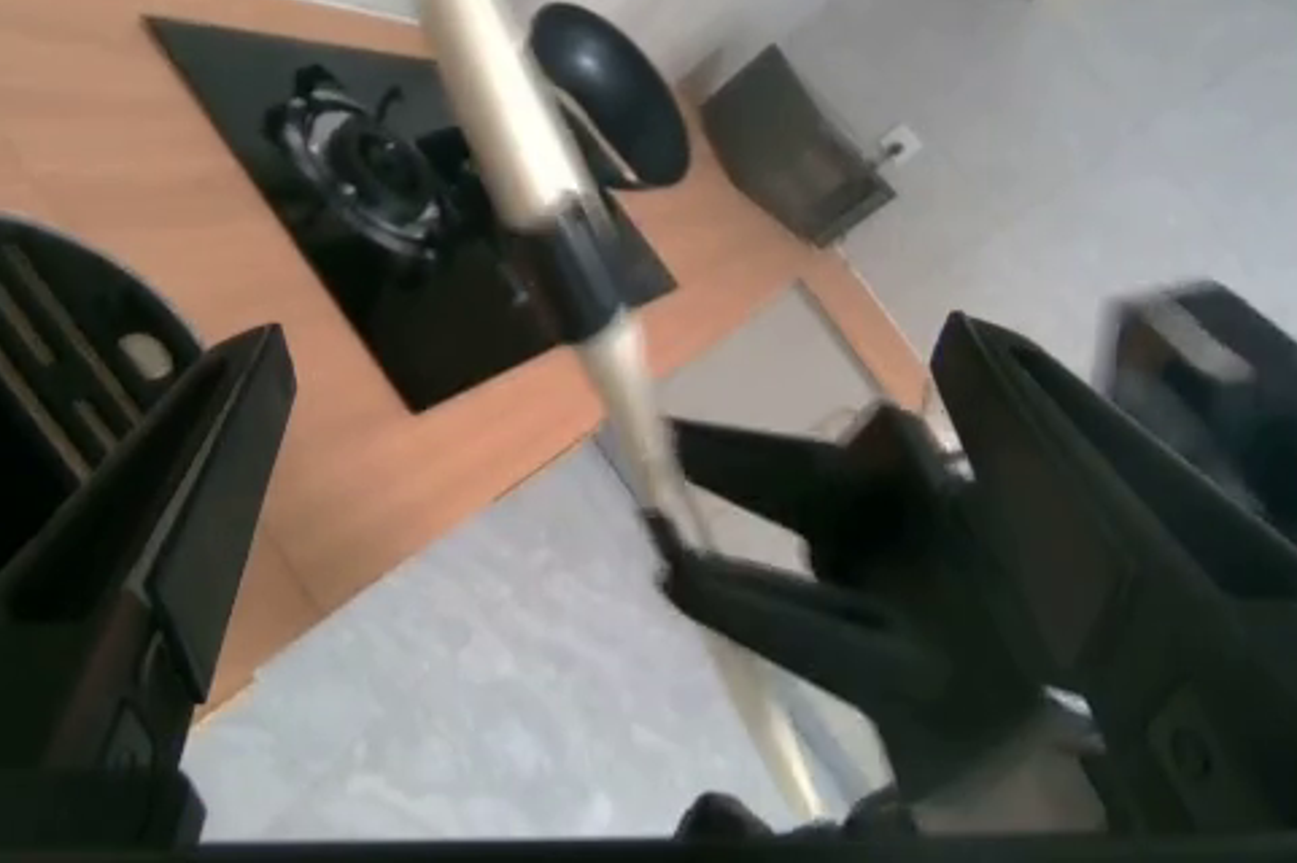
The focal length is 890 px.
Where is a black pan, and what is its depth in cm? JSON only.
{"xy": [618, 98], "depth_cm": 119.3}
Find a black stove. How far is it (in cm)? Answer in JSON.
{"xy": [330, 117], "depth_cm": 85.4}
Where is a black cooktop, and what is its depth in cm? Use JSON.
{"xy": [443, 322], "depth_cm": 83.5}
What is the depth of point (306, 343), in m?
0.675
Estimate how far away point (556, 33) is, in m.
1.119
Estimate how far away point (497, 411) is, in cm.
82.5
